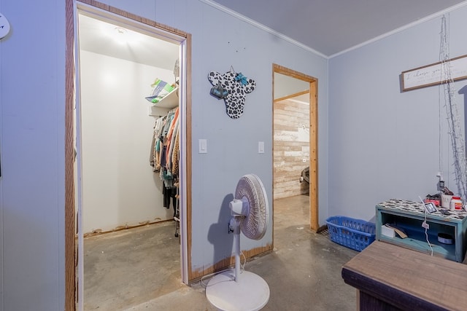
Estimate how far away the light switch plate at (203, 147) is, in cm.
175.0
